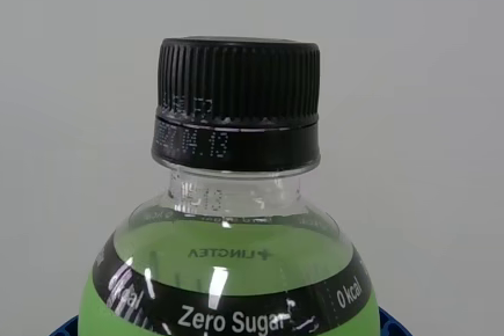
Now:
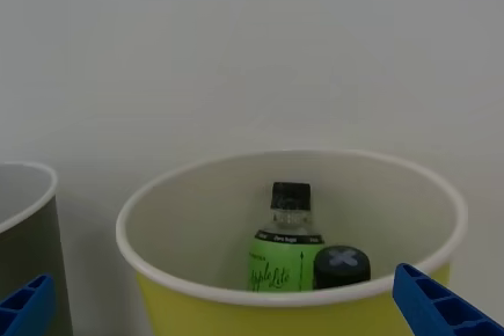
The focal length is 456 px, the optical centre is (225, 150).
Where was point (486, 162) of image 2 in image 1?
out of view
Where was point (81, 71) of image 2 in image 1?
[34, 267]
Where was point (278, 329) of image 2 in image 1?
out of view
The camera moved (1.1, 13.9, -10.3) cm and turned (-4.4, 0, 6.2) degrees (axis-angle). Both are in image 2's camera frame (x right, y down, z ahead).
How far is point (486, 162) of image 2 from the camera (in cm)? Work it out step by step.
Same point in image 1: out of view, so can't triangulate
Depth by eye ≈ 33.9 cm
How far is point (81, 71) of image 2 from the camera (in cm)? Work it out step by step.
Same point in image 1: (34, 267)
Lens distortion: small
Without the rotation = (34, 267) rotated by (4.4, 0, -6.2) degrees = (49, 250)
Shift in y = 250 - 71 = 179 px
Pixels from centre = 250 - 150 = 100 px
Depth = (focal length · move down - pixels from centre · move ahead) / shift = (456 · 13.9 - 100 · (-10.3)) / 179 = (6338.4 - (-1030)) / 179 = 7368.4 / 179 = 41.2 cm
